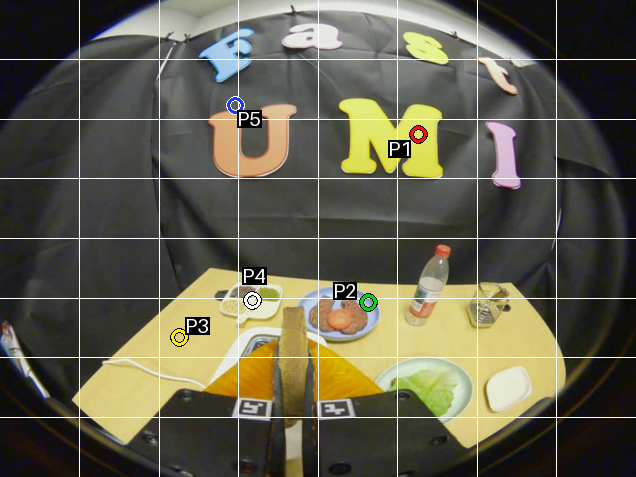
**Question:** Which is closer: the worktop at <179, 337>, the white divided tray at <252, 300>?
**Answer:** worktop

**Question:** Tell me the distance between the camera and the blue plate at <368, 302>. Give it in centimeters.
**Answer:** 54.9

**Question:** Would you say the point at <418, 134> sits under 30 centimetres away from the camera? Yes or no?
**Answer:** No.

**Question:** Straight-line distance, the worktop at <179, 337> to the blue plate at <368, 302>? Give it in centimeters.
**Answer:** 47.9

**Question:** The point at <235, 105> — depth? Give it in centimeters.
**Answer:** 62.3

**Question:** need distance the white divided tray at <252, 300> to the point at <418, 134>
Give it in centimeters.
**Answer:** 79.6

